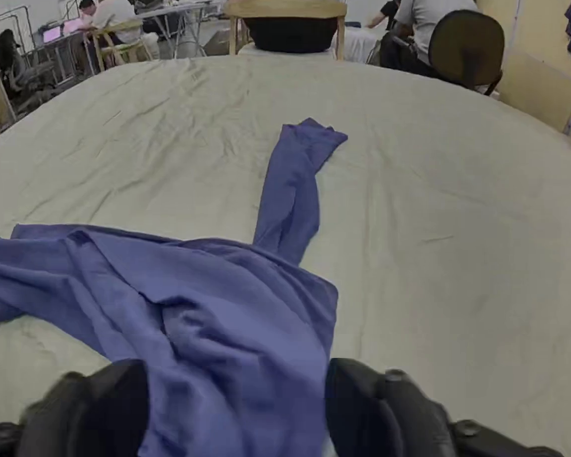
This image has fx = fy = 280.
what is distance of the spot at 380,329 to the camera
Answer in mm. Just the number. 209
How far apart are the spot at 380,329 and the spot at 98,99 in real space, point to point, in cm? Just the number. 83.4
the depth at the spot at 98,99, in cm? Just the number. 61.1
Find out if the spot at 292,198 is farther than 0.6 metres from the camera no
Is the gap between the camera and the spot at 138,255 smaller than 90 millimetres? no
